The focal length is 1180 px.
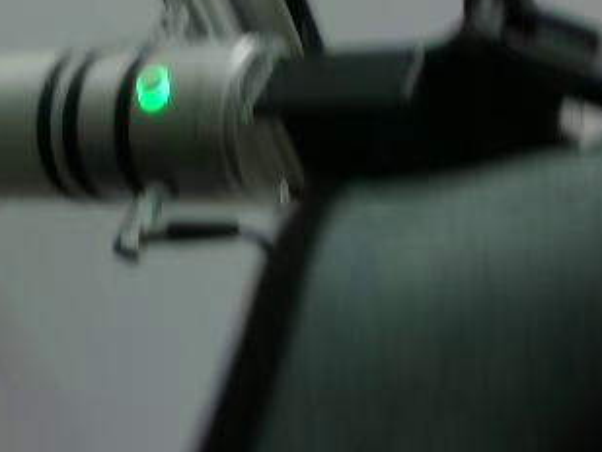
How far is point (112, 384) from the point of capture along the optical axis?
701 millimetres

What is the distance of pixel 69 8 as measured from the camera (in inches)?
26.33

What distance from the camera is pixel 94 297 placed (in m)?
0.69

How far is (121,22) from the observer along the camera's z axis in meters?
0.69

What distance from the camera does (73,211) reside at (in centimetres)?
67.7

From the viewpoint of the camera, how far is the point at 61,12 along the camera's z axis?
26.22 inches

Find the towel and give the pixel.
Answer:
[452,412]

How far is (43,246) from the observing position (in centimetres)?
67.0
